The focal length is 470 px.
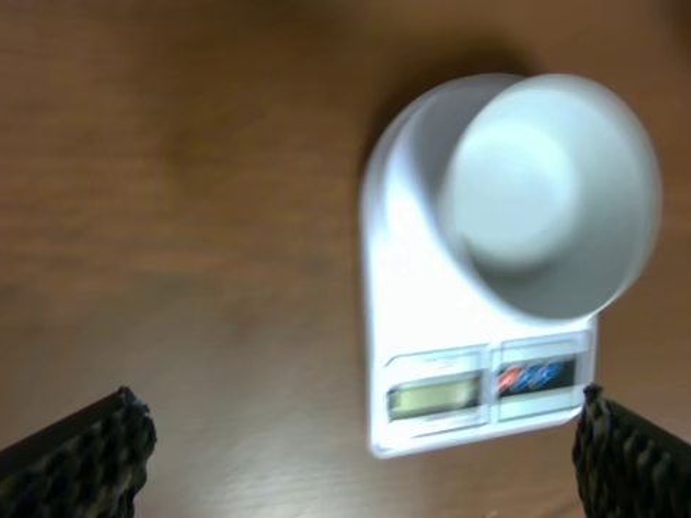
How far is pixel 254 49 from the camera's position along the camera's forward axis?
0.270 metres

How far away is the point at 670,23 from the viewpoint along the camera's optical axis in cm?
33.8

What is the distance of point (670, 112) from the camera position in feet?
1.119

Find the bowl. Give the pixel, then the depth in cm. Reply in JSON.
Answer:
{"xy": [553, 194], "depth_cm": 27.3}

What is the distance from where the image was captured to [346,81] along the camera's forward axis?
11.15 inches

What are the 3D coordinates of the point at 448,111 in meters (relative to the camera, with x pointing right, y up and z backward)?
(0.058, 0.082, -0.258)

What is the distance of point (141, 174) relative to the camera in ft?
0.849

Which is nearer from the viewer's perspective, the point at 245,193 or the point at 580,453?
the point at 580,453

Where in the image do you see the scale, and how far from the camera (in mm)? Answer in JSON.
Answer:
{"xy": [464, 389], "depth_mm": 288}

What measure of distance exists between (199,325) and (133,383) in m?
0.046

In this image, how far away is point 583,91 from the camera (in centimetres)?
22.2

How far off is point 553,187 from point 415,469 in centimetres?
19.9

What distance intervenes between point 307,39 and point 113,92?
4.40 inches

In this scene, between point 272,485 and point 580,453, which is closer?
point 580,453

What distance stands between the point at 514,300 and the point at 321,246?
0.377ft

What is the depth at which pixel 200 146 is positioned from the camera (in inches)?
10.45

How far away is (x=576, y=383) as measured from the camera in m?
0.309

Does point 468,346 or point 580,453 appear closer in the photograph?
point 580,453

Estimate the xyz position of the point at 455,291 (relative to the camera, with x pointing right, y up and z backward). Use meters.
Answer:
(0.065, -0.019, -0.274)
